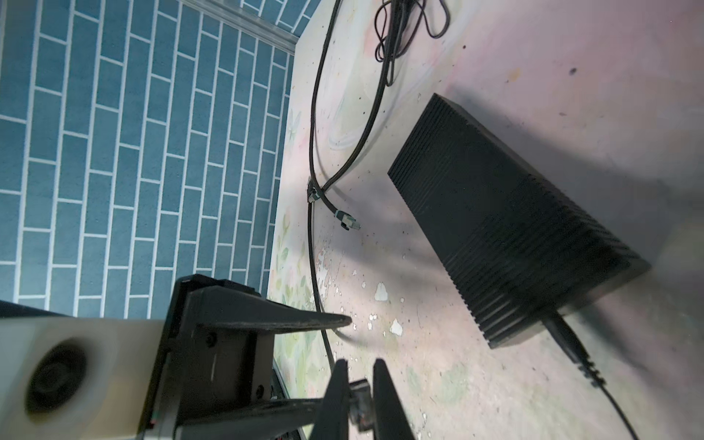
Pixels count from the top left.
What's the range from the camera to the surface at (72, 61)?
486mm.
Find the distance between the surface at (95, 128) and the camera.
509mm.
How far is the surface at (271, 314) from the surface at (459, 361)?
129mm.
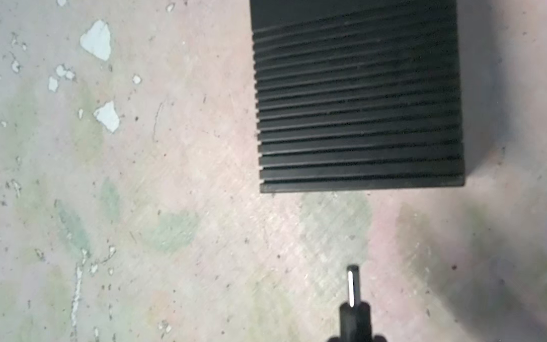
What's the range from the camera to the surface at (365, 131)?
98mm.
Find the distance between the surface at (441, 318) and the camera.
116mm.
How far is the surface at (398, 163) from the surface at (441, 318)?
63mm.
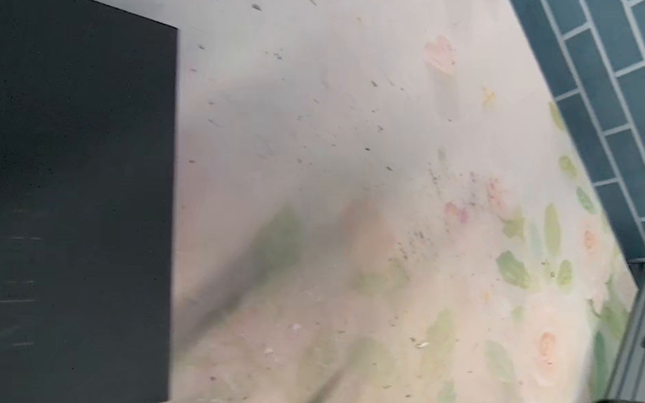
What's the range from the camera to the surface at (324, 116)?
304mm.
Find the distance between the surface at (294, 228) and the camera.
279mm.
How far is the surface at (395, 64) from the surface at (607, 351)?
369mm.
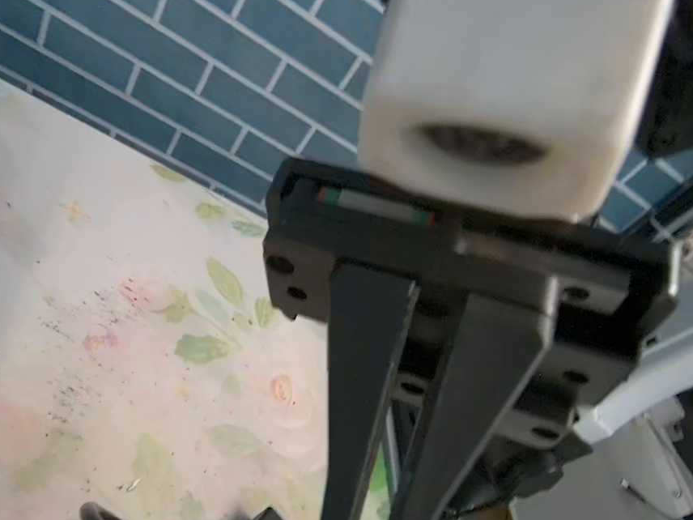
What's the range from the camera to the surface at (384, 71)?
71mm.
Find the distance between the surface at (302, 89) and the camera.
594mm.
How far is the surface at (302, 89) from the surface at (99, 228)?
261mm.
